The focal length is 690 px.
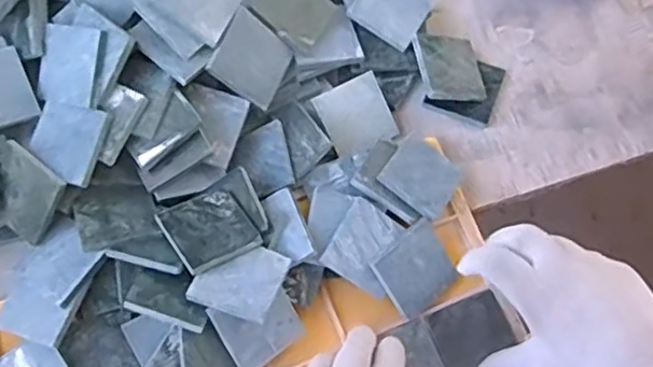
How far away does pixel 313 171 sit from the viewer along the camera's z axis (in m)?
0.463

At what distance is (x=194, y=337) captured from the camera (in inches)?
15.89

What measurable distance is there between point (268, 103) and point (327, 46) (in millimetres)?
59

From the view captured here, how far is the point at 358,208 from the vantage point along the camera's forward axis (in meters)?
0.433

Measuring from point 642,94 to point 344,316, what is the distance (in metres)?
0.269

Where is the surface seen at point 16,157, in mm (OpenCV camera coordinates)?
(-196, -15, 430)

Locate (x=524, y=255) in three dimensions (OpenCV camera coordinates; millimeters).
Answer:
(114, 43, 400)

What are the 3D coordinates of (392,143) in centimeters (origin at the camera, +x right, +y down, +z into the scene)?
(4.4, -2.5, 47.0)

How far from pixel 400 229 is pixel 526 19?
0.679 feet

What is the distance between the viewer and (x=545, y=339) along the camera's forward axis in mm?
382

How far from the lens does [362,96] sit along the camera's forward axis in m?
0.483

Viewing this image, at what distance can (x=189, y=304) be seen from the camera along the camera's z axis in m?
0.402

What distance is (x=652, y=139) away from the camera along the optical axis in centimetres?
49.1

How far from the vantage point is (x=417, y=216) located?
0.441 metres

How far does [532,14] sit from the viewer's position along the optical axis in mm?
537
